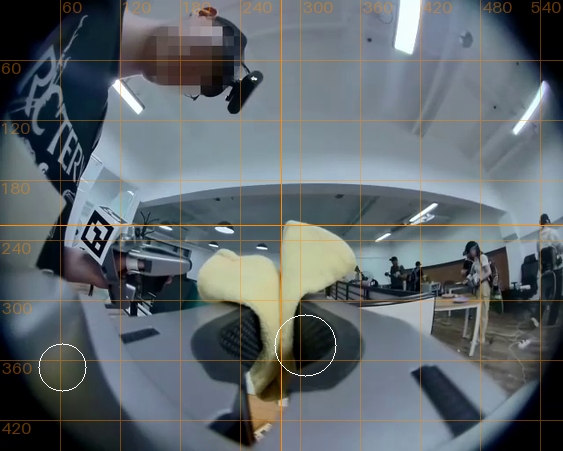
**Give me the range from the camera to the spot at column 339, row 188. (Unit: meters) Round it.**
Somewhere near 1.4 m.

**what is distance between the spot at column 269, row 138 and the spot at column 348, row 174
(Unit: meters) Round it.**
Roughly 1.2 m in a straight line.

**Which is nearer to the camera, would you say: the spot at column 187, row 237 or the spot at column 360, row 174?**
Closer: the spot at column 360, row 174

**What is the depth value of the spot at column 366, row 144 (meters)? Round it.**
1.5 m, roughly.

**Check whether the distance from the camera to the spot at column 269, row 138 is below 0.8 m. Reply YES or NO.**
NO

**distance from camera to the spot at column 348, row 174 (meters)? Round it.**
1.4 m or so.

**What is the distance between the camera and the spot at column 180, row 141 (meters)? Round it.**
It's 2.3 m away.

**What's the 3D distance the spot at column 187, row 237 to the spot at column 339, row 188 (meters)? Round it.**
I'd say 5.7 m.

